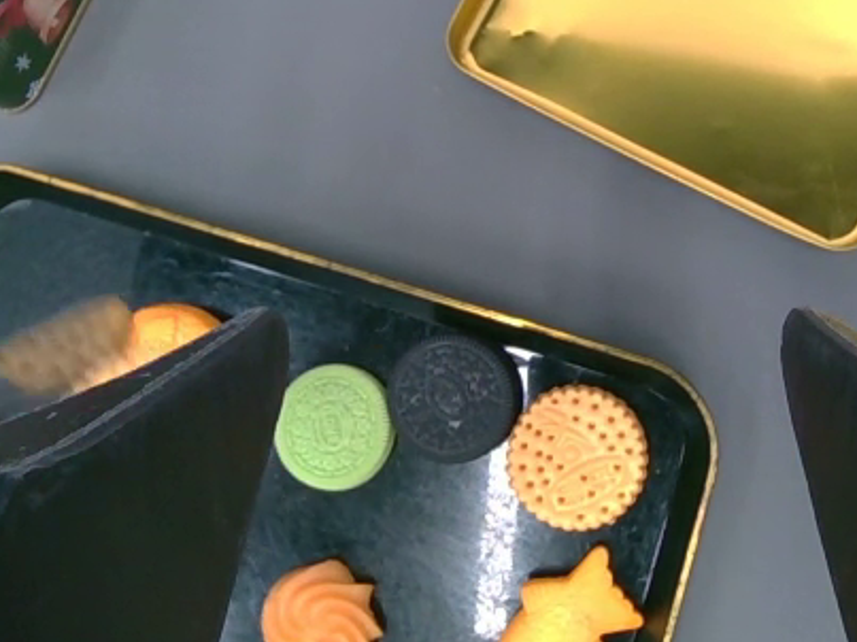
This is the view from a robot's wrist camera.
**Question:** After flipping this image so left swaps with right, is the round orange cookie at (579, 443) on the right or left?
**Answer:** left

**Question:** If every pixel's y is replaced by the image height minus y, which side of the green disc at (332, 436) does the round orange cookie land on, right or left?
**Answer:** right

